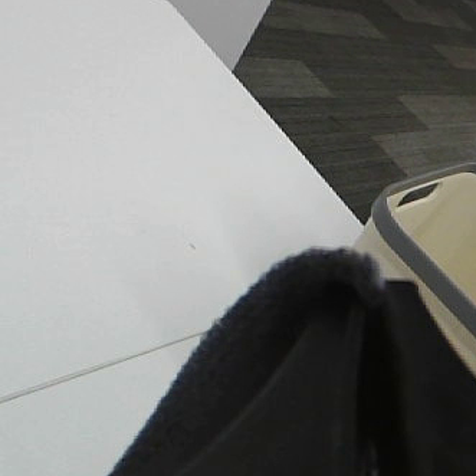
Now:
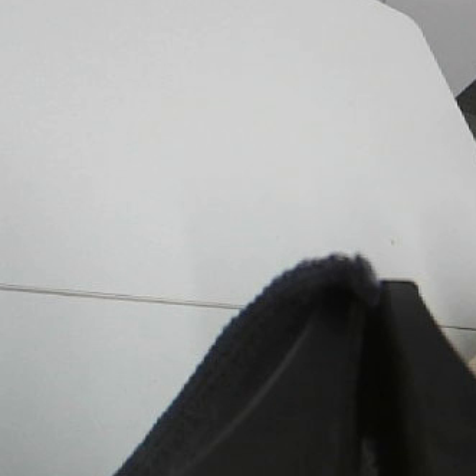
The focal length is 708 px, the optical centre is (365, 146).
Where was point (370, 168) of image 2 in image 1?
[148, 178]
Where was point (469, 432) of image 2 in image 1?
on the gripper
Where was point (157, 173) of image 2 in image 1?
out of view
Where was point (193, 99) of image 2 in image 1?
out of view
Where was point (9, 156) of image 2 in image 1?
out of view
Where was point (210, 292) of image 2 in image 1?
out of view
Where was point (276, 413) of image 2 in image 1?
on the gripper
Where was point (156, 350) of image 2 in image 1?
out of view
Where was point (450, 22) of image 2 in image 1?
out of view
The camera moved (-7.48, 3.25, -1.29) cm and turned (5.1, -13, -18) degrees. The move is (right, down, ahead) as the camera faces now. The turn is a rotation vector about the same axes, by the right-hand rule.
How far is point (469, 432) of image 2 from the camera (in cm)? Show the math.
In image 1: it moves with the camera, so can't triangulate
Estimated depth ≈ 7.5 cm
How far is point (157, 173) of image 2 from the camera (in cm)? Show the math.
In image 1: out of view, so can't triangulate
Estimated depth ≈ 60.2 cm
